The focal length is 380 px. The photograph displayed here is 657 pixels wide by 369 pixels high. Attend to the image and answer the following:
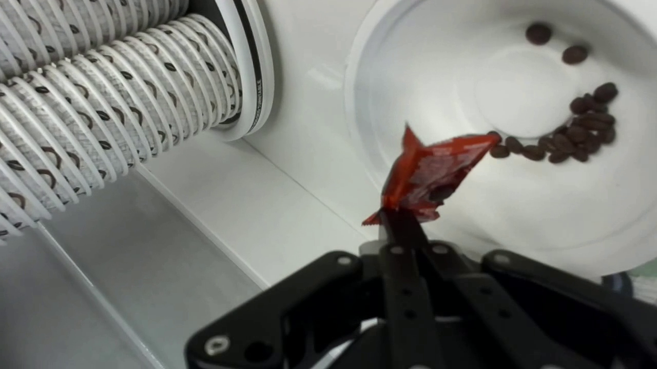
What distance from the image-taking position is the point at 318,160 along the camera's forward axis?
0.365m

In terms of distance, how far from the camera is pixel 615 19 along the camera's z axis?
15.6cm

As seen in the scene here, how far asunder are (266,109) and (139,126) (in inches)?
4.37

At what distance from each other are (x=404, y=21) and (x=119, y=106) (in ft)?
0.649

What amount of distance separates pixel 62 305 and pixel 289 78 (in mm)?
284

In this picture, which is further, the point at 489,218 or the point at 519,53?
the point at 489,218

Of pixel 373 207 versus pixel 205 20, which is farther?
pixel 373 207

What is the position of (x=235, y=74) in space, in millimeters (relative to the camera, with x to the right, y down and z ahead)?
(-81, -95, 319)

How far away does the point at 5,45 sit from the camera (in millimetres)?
233

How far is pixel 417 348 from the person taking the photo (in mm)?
76

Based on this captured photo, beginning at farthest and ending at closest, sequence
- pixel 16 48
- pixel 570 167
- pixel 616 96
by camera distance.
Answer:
pixel 16 48
pixel 570 167
pixel 616 96

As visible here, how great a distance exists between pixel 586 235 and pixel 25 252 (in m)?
0.455

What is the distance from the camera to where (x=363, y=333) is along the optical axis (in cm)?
9.3

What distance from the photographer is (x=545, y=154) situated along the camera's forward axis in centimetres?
20.9

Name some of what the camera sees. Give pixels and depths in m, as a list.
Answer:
- red packet (431, 175): 0.148 m
- white bowl (554, 221): 0.213 m

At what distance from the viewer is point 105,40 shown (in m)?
0.282

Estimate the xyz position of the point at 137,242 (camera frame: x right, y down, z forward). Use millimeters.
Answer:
(-190, 54, 371)

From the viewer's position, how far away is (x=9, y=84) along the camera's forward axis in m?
0.248
